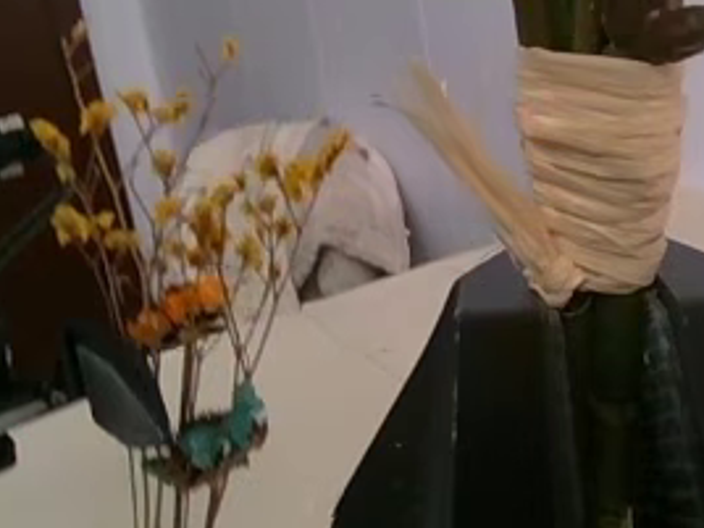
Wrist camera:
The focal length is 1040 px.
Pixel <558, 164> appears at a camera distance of 8 centimetres.
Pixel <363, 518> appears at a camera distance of 7 centimetres.
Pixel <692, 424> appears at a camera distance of 7 centimetres.
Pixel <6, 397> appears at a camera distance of 32 centimetres.
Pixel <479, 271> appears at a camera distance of 9 centimetres.
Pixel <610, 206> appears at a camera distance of 8 centimetres.
